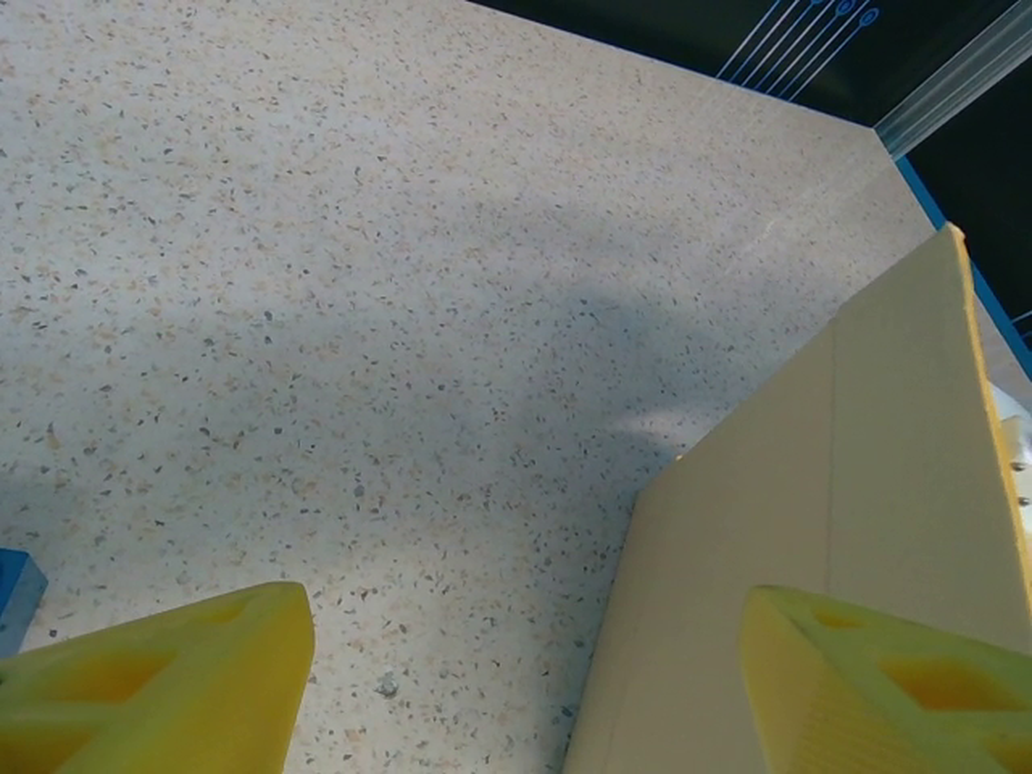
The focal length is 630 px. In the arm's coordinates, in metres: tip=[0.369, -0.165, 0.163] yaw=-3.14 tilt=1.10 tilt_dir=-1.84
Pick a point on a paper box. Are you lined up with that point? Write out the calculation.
Paper box: at (839, 468)
Where the gripper would land if lowered straight down: (313, 703)
Error right in the image ≈ 0.087 m
Error up in the image ≈ 0.045 m
Image right, in the arm's axes = (cos(yaw), sin(yaw)) = (cos(-3.14), sin(-3.14)) = (-1.000, -0.002)
Image up, in the arm's axes = (-sin(yaw), cos(yaw)) = (0.002, -1.000)
Move = error right × image right + error up × image up = 0.087 × (-1.000, -0.002) + 0.045 × (0.002, -1.000) = (-0.087, -0.045) m
Goal = tip + move = (0.369, -0.165) + (-0.087, -0.045) = (0.282, -0.210) m
Distance to move = √((-0.087)² + (-0.045)²) = 0.098 m
Lined up (within 0.02 m)? 0.098 ≥ 0.02, so no
